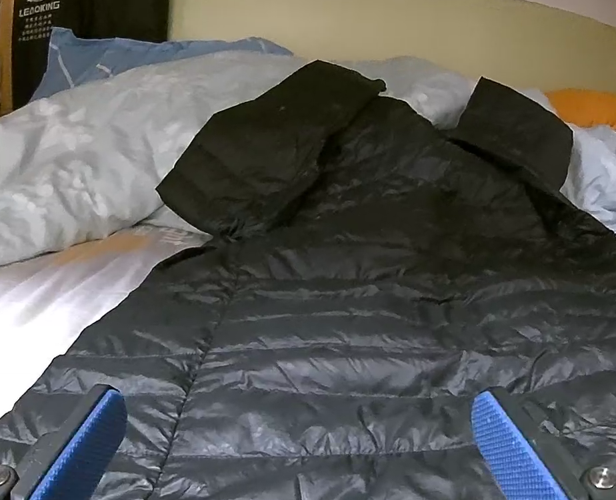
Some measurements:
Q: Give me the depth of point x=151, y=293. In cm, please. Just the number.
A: 33.1
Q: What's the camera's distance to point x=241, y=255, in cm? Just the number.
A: 38.8
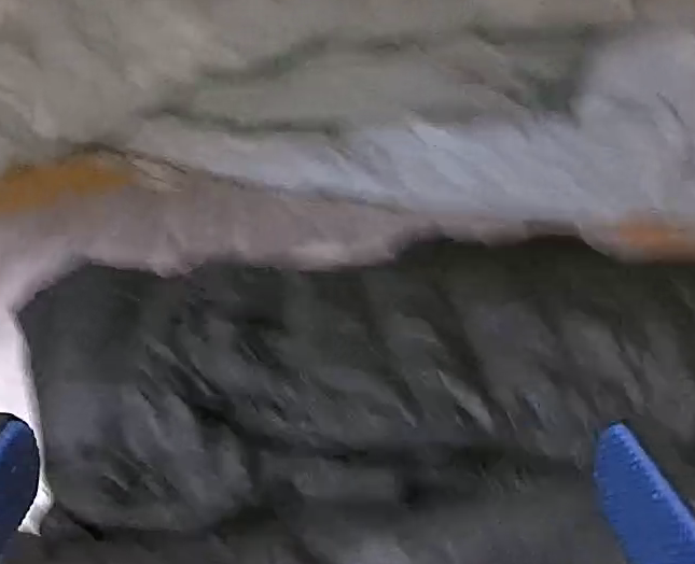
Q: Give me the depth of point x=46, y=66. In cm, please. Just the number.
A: 54.9
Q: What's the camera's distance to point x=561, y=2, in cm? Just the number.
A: 74.9
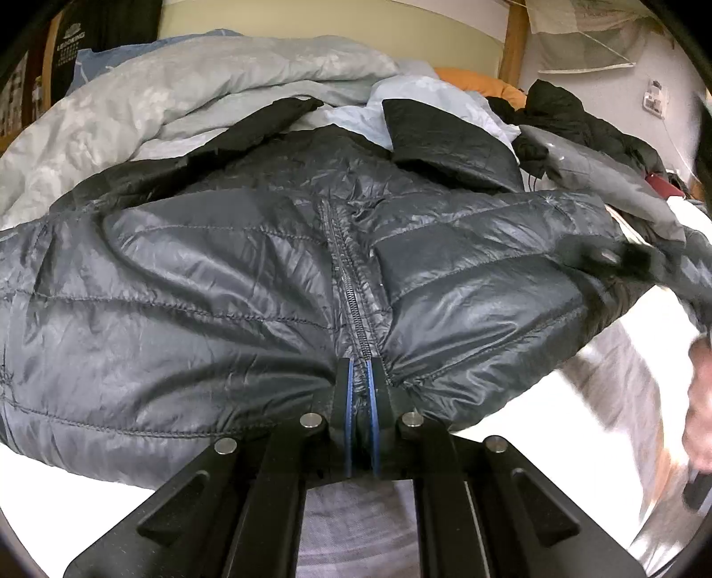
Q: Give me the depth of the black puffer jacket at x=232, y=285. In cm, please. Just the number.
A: 12.4
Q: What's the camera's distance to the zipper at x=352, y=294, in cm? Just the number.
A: 14.2
